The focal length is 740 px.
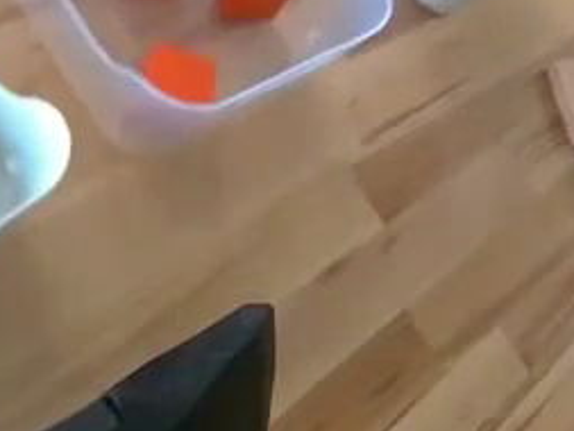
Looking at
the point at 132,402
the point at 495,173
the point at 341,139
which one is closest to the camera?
the point at 132,402

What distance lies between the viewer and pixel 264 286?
0.374 metres

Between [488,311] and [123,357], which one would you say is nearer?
[123,357]

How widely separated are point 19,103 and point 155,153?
0.301 feet

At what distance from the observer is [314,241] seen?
39.3 centimetres

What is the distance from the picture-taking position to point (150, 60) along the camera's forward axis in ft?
1.157

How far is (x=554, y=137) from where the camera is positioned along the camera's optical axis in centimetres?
49.5

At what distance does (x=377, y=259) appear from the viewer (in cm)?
40.7

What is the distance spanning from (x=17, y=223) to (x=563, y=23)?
1.342 ft

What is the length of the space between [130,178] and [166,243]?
0.117 feet

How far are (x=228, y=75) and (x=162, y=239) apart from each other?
0.318 feet

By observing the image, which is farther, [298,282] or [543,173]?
[543,173]

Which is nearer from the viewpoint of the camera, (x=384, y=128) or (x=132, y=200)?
(x=132, y=200)

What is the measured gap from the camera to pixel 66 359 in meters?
0.328

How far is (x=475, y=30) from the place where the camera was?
490mm

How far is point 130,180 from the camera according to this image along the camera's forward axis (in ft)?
1.188

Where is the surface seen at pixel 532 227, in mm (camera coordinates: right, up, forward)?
(159, -8, 461)

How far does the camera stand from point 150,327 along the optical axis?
34.6 centimetres

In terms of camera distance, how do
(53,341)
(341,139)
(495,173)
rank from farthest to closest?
(495,173), (341,139), (53,341)

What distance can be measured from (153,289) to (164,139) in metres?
0.069

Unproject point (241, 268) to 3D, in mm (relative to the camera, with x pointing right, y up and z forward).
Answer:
(-21, -26, 372)

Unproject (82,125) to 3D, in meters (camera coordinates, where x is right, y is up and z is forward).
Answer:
(-0.094, 0.042, 0.360)

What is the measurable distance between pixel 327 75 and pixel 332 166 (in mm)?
56
